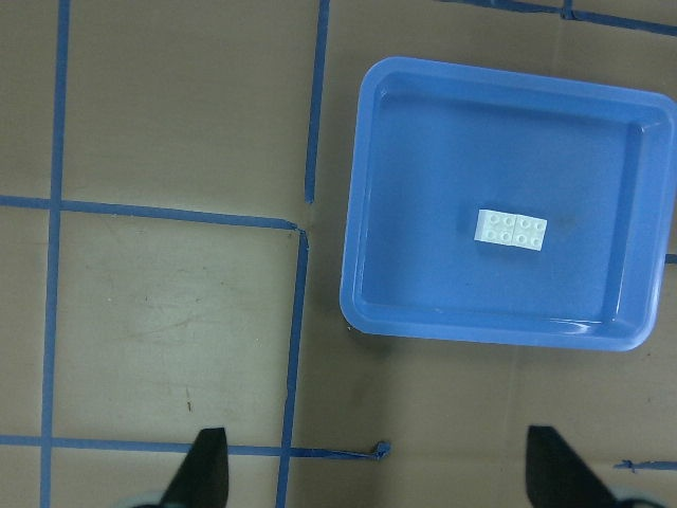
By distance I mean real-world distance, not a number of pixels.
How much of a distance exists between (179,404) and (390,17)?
42.0 centimetres

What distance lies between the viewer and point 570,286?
0.506 meters

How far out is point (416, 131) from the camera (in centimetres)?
48.4

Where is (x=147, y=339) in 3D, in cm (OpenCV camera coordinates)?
(-19.1, 8.3, 47.3)

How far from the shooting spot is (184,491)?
0.106m

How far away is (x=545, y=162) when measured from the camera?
0.491m

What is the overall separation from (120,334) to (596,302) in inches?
18.70

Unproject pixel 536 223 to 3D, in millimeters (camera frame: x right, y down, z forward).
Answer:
(182, -28, 474)

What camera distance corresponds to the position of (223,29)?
44.5 cm

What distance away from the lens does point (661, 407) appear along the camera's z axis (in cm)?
52.5

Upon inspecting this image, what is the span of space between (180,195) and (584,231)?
400 millimetres

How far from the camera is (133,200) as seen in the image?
0.461 meters

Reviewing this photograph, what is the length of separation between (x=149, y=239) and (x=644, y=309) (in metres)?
0.480

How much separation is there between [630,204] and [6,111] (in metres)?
0.597

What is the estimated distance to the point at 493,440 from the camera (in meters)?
0.513

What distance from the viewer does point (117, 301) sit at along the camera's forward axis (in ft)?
1.532

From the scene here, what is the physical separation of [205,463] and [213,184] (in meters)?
0.379

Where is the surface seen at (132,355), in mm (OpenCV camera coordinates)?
(-205, 98, 474)
